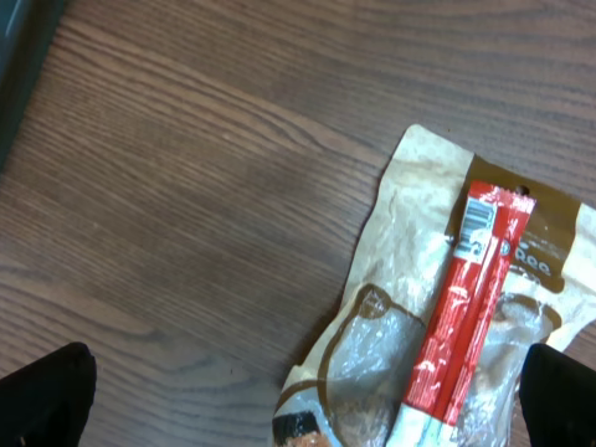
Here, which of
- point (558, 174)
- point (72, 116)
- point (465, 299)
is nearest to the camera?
point (465, 299)

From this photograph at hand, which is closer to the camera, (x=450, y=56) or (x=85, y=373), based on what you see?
(x=85, y=373)

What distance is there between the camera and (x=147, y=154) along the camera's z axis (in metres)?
0.263

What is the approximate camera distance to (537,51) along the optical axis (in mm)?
246

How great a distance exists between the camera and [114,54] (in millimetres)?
266

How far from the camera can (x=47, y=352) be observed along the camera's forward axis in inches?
10.49

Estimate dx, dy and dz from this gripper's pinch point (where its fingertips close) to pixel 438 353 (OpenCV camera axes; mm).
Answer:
(74, 34, 114)

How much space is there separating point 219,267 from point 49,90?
0.165 meters

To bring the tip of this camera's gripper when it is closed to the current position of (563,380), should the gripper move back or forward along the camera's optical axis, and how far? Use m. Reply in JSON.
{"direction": "back", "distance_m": 0.019}

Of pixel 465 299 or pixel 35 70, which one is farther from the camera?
pixel 35 70

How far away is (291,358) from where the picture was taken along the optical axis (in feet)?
0.830

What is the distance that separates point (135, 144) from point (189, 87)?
51 millimetres

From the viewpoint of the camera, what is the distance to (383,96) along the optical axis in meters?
0.252

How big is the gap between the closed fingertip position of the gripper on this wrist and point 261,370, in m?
0.171

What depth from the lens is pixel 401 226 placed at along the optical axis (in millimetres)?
232

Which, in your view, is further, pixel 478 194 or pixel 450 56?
pixel 450 56

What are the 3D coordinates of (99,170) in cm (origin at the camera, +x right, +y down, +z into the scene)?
(-13.0, -3.5, 26.5)

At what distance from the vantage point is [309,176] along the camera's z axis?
25.4cm

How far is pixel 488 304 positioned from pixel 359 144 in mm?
119

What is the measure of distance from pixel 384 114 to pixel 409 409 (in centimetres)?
17.1

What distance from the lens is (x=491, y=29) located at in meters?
0.249

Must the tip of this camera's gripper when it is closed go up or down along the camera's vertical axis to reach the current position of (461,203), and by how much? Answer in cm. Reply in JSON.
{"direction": "up", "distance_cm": 4.6}

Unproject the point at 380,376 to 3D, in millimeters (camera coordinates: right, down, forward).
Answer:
(48, 88, 230)

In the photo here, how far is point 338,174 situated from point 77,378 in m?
0.193

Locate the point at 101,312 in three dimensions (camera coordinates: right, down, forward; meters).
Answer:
(-0.128, 0.058, 0.264)

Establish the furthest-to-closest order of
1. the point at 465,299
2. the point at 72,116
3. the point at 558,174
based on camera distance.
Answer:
the point at 72,116, the point at 558,174, the point at 465,299

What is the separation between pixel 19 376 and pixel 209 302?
18.6 centimetres
